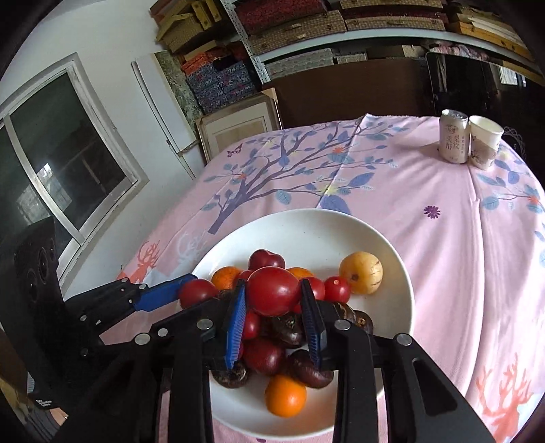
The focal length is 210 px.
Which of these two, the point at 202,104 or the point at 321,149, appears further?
the point at 202,104

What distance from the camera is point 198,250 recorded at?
0.350 metres

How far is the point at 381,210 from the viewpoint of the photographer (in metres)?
0.267

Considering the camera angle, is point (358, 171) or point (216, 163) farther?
point (216, 163)

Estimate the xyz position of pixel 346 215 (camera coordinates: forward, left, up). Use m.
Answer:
(0.231, -0.083, 0.019)

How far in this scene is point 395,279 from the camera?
0.167m

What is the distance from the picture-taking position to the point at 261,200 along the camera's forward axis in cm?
38.0

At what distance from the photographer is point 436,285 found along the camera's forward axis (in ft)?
0.546

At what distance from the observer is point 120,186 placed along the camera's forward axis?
1081 mm

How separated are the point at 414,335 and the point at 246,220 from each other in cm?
29.7

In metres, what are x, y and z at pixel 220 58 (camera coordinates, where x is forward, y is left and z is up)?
(1.106, 0.389, 1.276)

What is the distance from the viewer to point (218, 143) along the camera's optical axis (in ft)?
4.428

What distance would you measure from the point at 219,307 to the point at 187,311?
0.147 ft

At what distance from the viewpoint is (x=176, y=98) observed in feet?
3.903

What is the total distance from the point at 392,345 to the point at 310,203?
0.918 ft

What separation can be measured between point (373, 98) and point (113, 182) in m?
1.609

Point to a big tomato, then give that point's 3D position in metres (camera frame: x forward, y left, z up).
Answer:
(273, 294), at (0.112, 0.001, -0.034)

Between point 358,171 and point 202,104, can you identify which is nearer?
point 358,171

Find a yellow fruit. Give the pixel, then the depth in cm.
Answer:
[361,272], 17.2 cm
